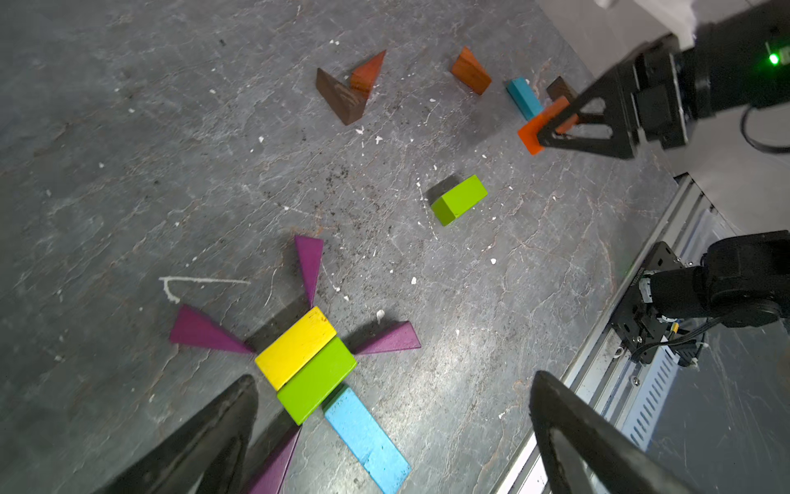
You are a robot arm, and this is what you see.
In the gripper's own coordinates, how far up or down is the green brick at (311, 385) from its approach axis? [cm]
11.0 cm down
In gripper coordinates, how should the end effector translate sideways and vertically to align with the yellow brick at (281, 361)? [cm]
9.0 cm to the left, then 9.3 cm down
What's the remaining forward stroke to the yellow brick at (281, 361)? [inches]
3.6 in
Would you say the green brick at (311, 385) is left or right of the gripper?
left
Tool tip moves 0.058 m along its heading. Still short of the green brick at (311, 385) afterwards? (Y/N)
Y
